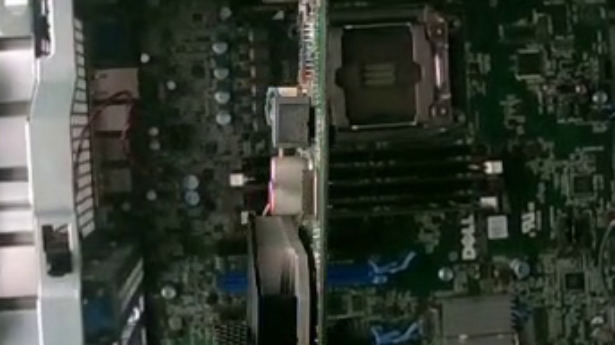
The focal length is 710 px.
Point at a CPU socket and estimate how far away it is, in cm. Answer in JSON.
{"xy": [388, 54], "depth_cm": 41.4}
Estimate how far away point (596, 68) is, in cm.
42.2
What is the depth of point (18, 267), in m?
0.43
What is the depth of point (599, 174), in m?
0.42
